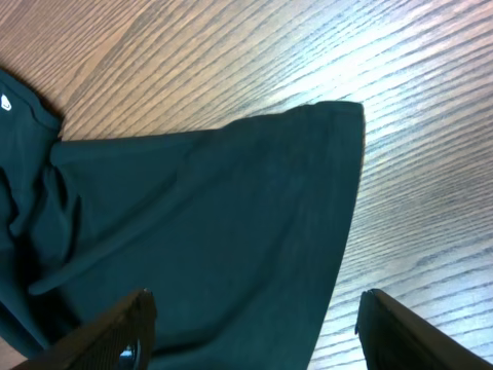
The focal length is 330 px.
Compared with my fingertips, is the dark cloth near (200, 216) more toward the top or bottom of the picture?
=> Top
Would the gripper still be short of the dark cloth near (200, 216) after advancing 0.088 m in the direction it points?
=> Yes
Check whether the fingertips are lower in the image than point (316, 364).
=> No
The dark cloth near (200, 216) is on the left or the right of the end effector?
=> Left
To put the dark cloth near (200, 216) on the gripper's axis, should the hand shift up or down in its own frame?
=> Down
